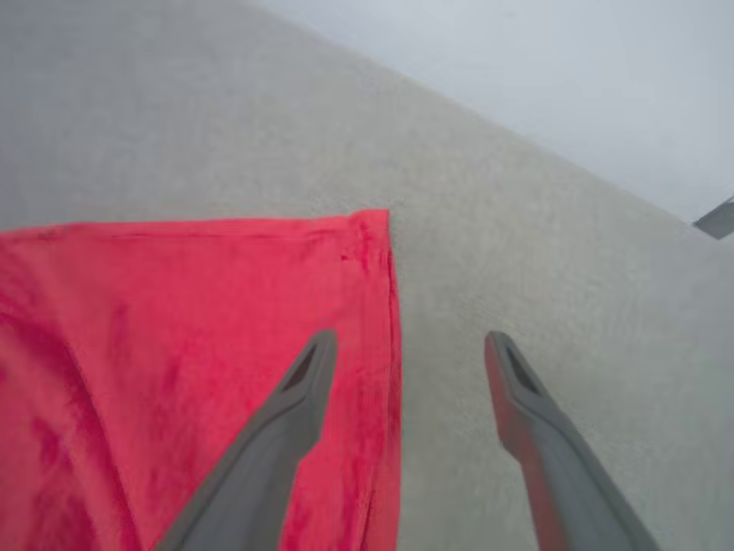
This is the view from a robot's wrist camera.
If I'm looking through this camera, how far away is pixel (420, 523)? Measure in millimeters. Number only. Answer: 208
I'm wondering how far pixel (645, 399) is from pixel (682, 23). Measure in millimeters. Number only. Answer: 310
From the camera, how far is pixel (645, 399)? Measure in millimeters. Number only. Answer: 237
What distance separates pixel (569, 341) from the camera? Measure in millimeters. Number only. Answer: 247
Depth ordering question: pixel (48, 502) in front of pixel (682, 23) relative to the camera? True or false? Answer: True.
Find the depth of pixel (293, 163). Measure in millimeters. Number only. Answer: 281
